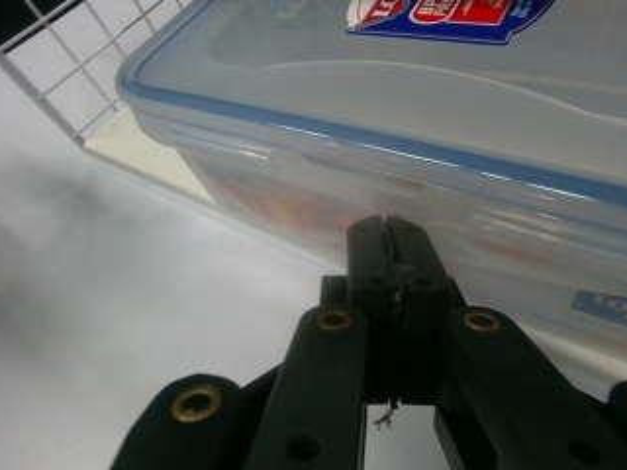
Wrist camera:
### Pixel (396,341) vs pixel (204,218), which is nearer the lens?
pixel (396,341)

### I want to know how far pixel (267,288) is from pixel (496,314).
112 mm

### Estimate depth: pixel (251,373).
155 mm

### How much distance lies between pixel (396,341) and pixel (371,435), point to point?
65 mm

### Give me the depth of pixel (496,314).
76 mm

### What is the direct line distance between pixel (251,373) and pixel (204,218)?
84 mm

### How far is pixel (267,288) from me, looking through this camera?
175 mm

